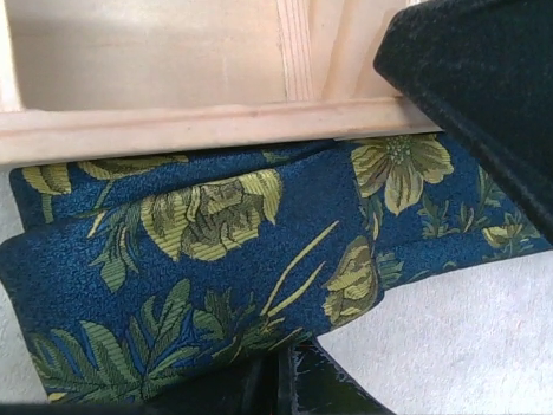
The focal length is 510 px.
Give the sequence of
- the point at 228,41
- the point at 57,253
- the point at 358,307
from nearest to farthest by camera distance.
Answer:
the point at 57,253 → the point at 358,307 → the point at 228,41

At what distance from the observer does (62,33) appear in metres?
0.125

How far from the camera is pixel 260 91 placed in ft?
0.487

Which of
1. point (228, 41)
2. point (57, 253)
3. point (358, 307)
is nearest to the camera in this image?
point (57, 253)

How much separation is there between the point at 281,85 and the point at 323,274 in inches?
2.70

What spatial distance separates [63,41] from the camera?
0.125 m

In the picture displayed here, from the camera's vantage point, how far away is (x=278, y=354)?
0.340 feet

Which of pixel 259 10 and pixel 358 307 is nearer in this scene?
pixel 358 307

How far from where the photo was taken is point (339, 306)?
0.107 m

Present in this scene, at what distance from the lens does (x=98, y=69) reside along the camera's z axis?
12.9 centimetres

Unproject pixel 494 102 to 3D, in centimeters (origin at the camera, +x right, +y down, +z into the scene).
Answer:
(3.7, -1.8, 8.5)

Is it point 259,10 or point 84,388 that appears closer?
point 84,388

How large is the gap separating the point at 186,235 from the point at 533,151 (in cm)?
6.0

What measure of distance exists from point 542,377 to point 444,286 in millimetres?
78

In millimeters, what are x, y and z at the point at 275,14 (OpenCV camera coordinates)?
(0, -56, 150)

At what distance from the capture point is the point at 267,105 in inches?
3.69

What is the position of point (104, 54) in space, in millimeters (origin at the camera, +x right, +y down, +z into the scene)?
(-42, -37, 129)

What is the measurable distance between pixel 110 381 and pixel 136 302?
1.5 centimetres

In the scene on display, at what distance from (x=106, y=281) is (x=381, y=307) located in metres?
0.109

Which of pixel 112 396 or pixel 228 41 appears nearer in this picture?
pixel 112 396

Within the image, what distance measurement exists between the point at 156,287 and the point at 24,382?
0.197ft

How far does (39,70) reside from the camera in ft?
0.402

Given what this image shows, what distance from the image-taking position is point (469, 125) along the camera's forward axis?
0.088 metres
